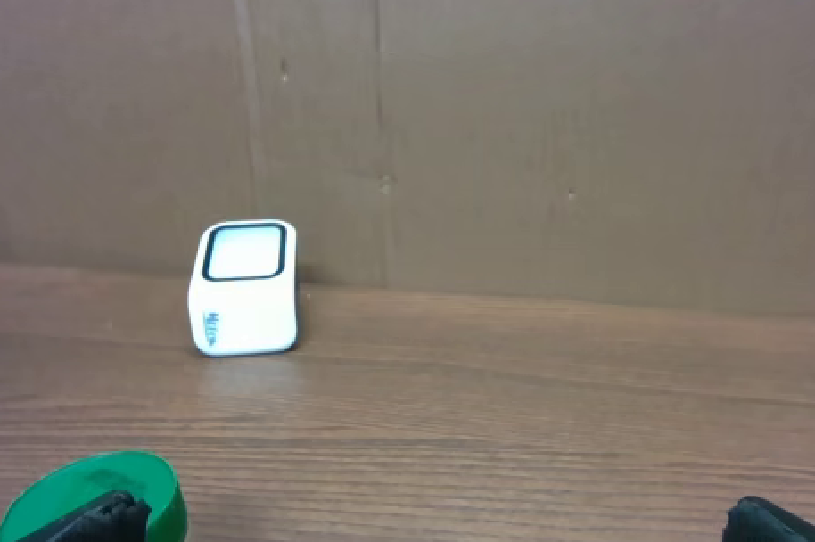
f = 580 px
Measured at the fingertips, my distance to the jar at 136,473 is 215 mm.
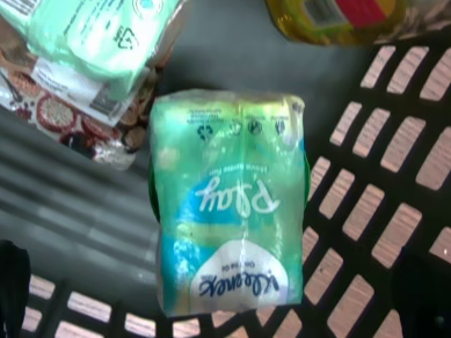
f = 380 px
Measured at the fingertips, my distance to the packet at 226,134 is 40 mm.
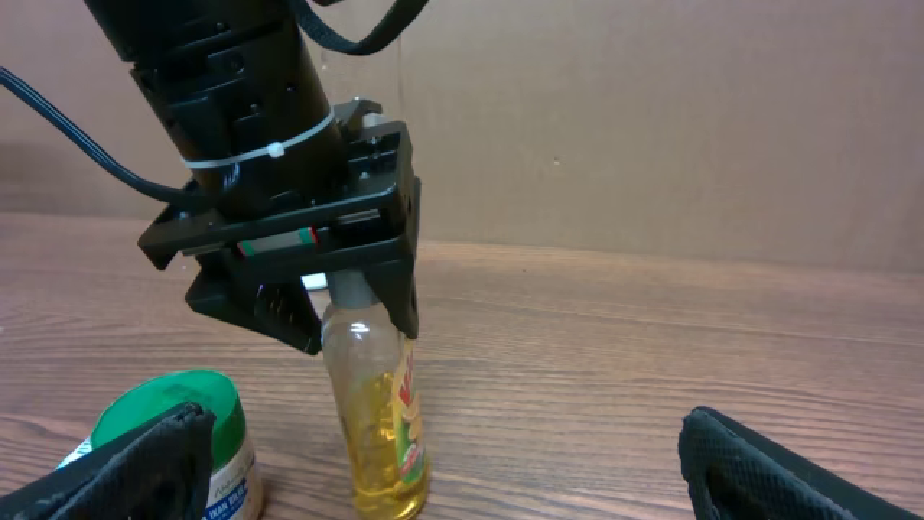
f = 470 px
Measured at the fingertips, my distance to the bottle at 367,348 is 131 mm.
